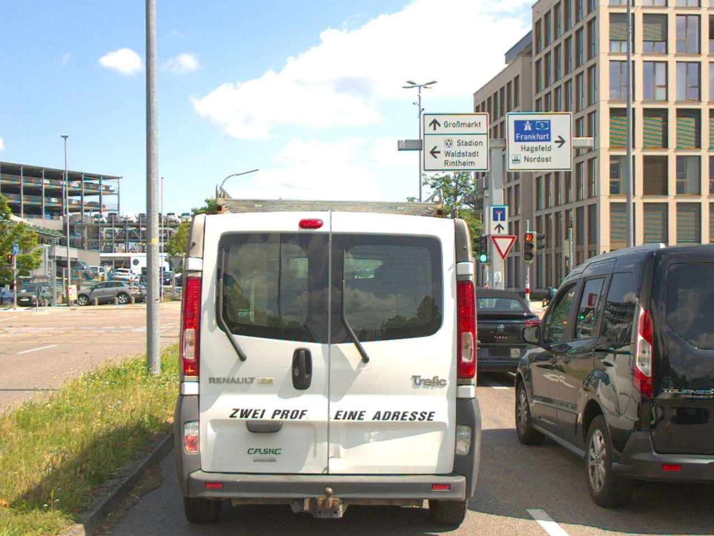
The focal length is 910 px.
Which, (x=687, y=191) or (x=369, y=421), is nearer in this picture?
(x=369, y=421)

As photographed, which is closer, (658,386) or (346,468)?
(346,468)

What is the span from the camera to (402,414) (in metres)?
5.20

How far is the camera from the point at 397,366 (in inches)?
205

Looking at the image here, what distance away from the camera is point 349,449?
5.18m

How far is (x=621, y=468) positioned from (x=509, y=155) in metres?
23.3

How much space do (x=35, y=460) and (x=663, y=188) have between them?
7077 cm

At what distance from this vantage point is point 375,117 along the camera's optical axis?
2855 cm

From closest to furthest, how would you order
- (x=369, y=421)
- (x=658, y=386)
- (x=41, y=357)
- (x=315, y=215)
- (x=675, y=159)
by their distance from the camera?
(x=369, y=421) → (x=658, y=386) → (x=315, y=215) → (x=41, y=357) → (x=675, y=159)

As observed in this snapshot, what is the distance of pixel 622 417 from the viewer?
6101 millimetres

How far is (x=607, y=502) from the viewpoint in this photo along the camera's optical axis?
6.61 meters

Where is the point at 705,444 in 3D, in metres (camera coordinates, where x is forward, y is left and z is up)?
(5.75, -2.21, -1.06)

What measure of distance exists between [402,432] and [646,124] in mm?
70592

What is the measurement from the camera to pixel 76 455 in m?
6.59

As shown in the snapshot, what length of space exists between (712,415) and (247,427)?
116 inches

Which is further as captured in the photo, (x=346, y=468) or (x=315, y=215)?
(x=315, y=215)

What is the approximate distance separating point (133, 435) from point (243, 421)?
3.10 metres

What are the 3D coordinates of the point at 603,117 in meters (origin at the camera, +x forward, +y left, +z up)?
(71.30, -19.21, 11.15)

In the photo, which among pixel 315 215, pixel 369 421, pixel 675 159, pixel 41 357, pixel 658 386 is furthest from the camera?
pixel 675 159

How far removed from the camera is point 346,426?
5184mm

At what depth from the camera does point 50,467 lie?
19.7 ft

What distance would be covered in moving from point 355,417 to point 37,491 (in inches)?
95.0

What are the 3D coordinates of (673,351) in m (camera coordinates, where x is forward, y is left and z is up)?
(5.89, -2.05, -0.51)
